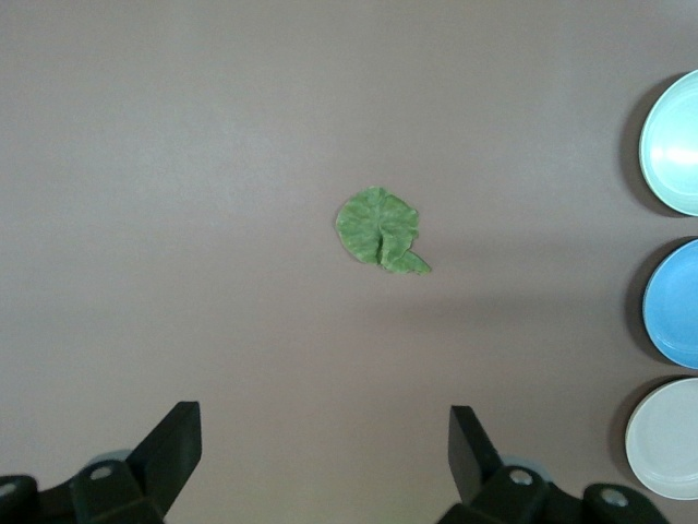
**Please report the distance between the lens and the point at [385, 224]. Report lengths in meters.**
0.602 m

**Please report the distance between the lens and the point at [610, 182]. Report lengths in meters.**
0.598 m

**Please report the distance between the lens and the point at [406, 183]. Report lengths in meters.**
0.598 m

